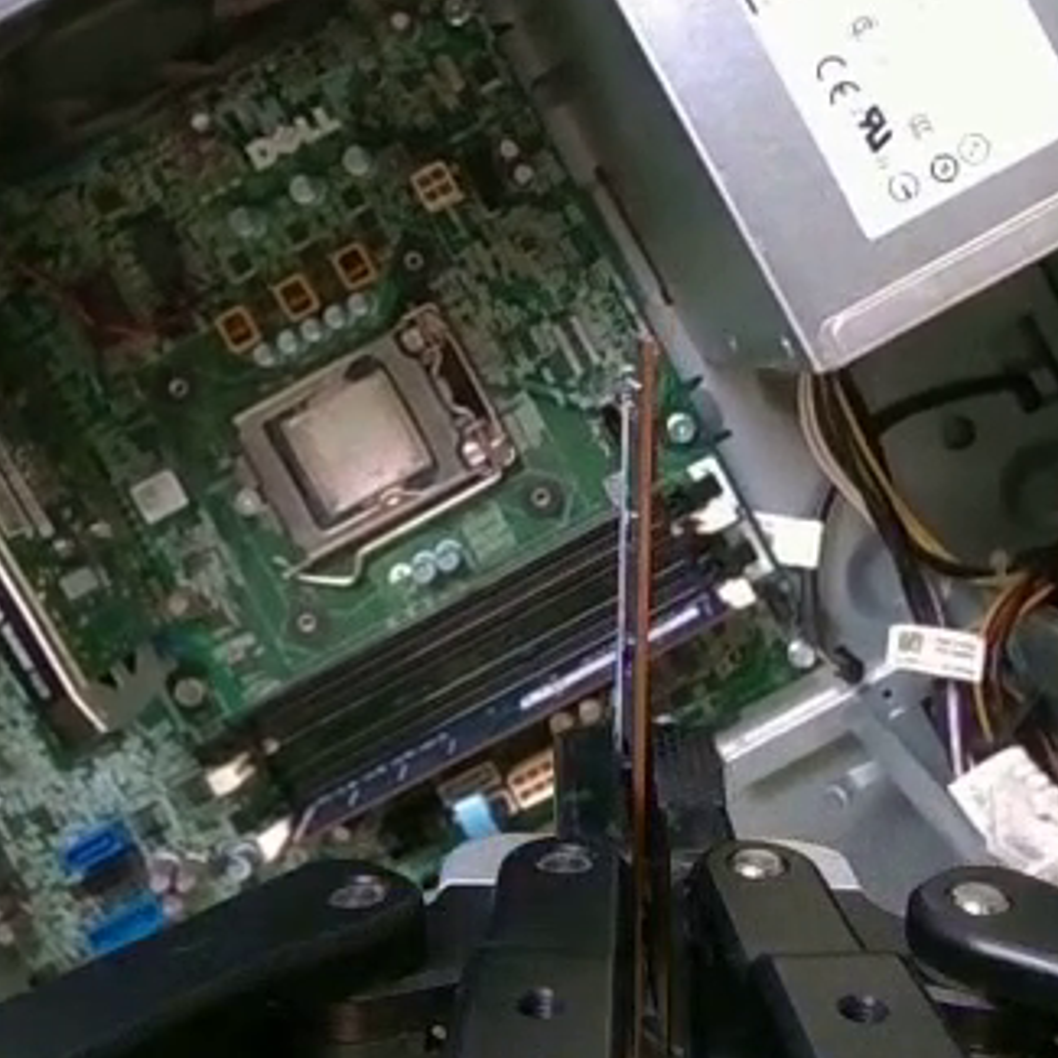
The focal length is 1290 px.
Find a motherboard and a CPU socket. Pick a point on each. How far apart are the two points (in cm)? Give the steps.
Motherboard: pixel (183, 457), depth ≈ 36.3 cm
CPU socket: pixel (379, 441), depth ≈ 35.7 cm
Gap across the image ≈ 5.6 cm
Depth gap = 36.3 - 35.7 = 0.6 cm
Distance = √(gap across the image² + depth gap²) = √(5.6² + 0.6²) = 5.6 cm
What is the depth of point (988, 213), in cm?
21.7
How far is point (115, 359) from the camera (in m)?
0.36
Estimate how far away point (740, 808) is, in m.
0.38
